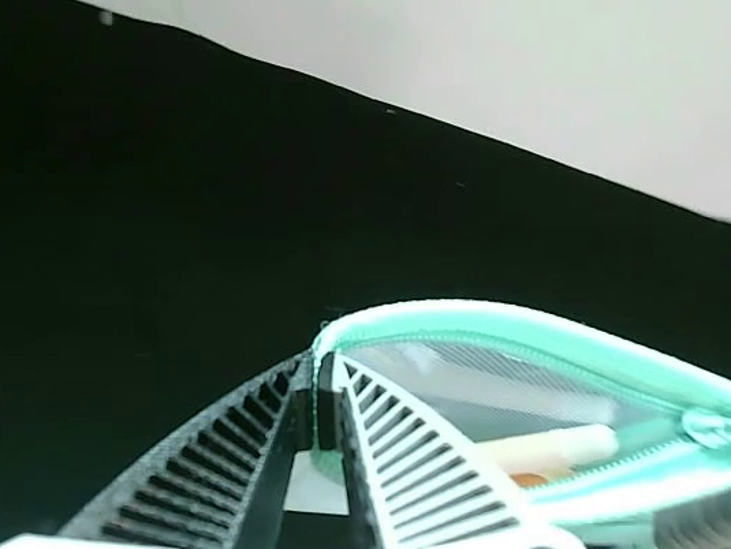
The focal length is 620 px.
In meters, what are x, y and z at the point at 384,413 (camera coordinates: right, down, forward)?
(0.004, 0.026, 0.114)

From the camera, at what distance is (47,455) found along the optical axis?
0.241m

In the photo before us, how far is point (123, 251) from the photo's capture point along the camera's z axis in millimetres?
252

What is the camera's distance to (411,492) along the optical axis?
0.092m

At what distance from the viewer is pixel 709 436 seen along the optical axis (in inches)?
6.37

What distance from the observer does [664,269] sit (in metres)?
0.308

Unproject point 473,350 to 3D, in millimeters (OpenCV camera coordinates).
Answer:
(29, 20, 167)

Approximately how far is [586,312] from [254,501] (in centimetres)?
23.8

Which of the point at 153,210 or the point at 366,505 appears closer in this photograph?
the point at 366,505

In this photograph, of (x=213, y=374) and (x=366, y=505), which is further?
(x=213, y=374)

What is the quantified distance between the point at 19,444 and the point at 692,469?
0.231 metres

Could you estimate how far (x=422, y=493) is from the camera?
0.092 meters

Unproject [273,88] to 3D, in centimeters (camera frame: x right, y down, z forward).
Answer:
(-3.9, -8.0, 26.7)

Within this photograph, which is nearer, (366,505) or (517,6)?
(366,505)

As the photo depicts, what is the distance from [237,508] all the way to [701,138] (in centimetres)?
30.0

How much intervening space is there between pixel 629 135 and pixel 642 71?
31 millimetres

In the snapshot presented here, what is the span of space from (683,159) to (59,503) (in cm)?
31.6

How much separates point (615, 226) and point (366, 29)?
0.149 metres

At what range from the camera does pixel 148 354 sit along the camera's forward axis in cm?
25.2

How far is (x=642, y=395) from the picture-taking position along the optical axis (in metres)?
0.170

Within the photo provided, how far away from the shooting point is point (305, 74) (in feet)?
0.886
